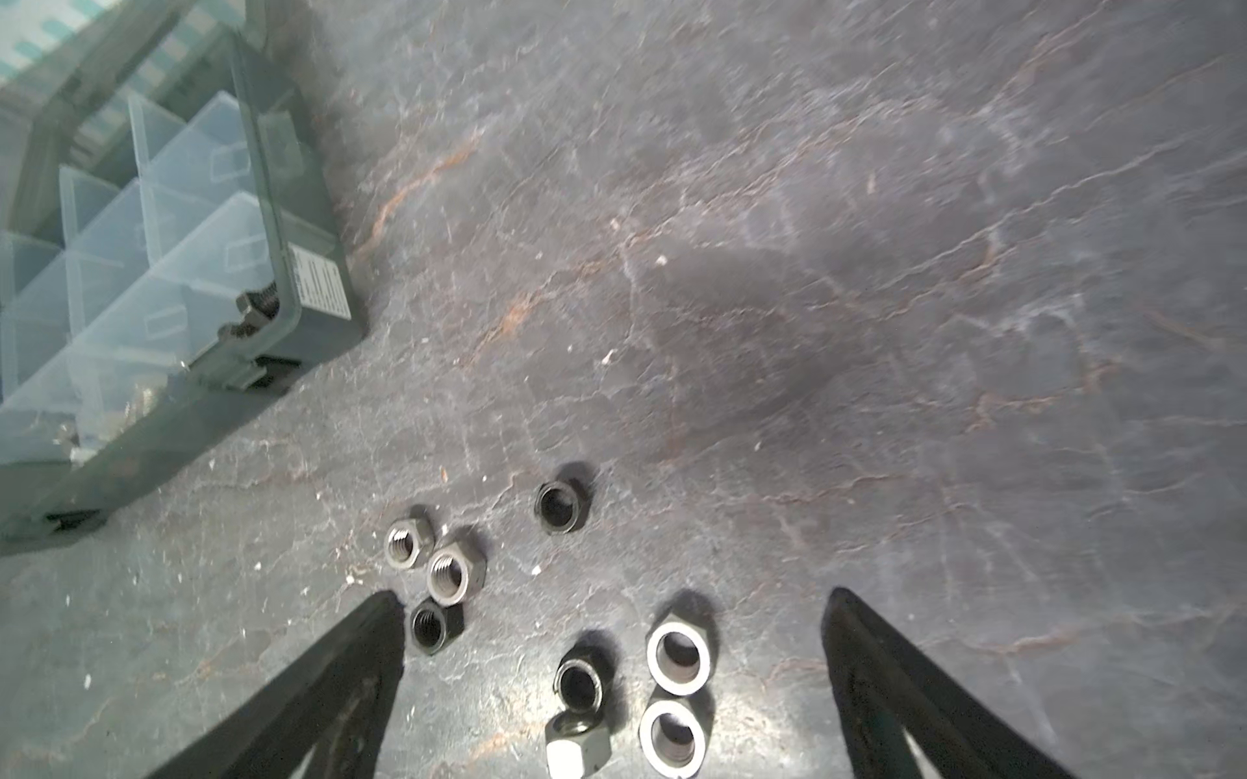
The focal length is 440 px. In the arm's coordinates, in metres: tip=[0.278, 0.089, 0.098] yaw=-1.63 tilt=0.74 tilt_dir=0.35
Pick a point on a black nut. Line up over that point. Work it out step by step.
Black nut: pixel (560, 507)
Where the gripper would land: (683, 550)
Gap right in the picture ≈ -0.052 m
Gap up in the picture ≈ 0.015 m
Picture right, in the arm's axes = (cos(yaw), sin(yaw)) = (cos(-1.63), sin(-1.63)) = (-0.059, -0.998)
Picture up, in the arm's axes = (-sin(yaw), cos(yaw)) = (0.998, -0.059)
Move = gap right × picture right + gap up × picture up = -0.052 × (-0.059, -0.998) + 0.015 × (0.998, -0.059) = (0.018, 0.051) m
New position = tip + move = (0.278, 0.089) + (0.018, 0.051) = (0.296, 0.140) m
Distance to move = √(0.018² + 0.051²) = 0.054 m
Lined up before the move (within 0.02 m)? 0.054 ≥ 0.02, so no
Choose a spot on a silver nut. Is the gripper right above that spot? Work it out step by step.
Silver nut: pixel (578, 734)
Where the gripper would land: (683, 550)
Gap right in the picture ≈ -0.038 m
Gap up in the picture ≈ -0.060 m
Picture right, in the arm's axes = (cos(yaw), sin(yaw)) = (cos(-1.63), sin(-1.63)) = (-0.059, -0.998)
Picture up, in the arm's axes = (-sin(yaw), cos(yaw)) = (0.998, -0.059)
Move = gap right × picture right + gap up × picture up = -0.038 × (-0.059, -0.998) + (-0.060) × (0.998, -0.059) = (-0.058, 0.041) m
New position = tip + move = (0.278, 0.089) + (-0.058, 0.041) = (0.220, 0.130) m
Distance to move = √((-0.058)² + 0.041²) = 0.071 m
Lined up (within 0.02 m)? 0.071 ≥ 0.02, so no
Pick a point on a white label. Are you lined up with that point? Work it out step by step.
White label: pixel (317, 280)
Where the gripper would land: (683, 550)
Gap right in the picture ≈ -0.180 m
Gap up in the picture ≈ 0.121 m
Picture right, in the arm's axes = (cos(yaw), sin(yaw)) = (cos(-1.63), sin(-1.63)) = (-0.059, -0.998)
Picture up, in the arm's axes = (-sin(yaw), cos(yaw)) = (0.998, -0.059)
Move = gap right × picture right + gap up × picture up = -0.180 × (-0.059, -0.998) + 0.121 × (0.998, -0.059) = (0.131, 0.173) m
New position = tip + move = (0.278, 0.089) + (0.131, 0.173) = (0.409, 0.262) m
Distance to move = √(0.131² + 0.173²) = 0.217 m
Lined up (within 0.02 m)? 0.217 ≥ 0.02, so no
